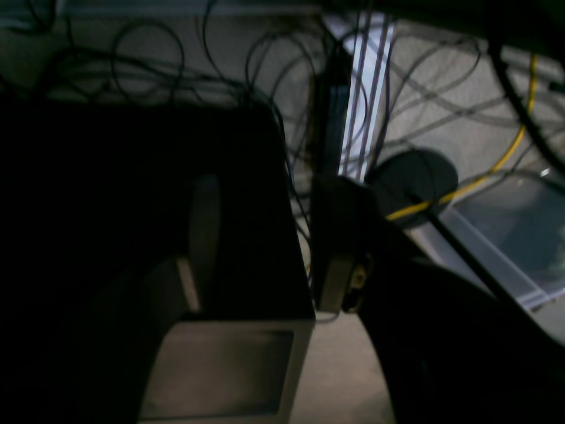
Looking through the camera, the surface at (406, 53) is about 0.605 metres away.
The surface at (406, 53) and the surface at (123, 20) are 0.501 metres apart.
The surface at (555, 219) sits 0.818 metres from the camera.
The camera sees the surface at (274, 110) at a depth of 0.627 metres.
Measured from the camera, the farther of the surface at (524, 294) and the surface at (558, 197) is the surface at (558, 197).
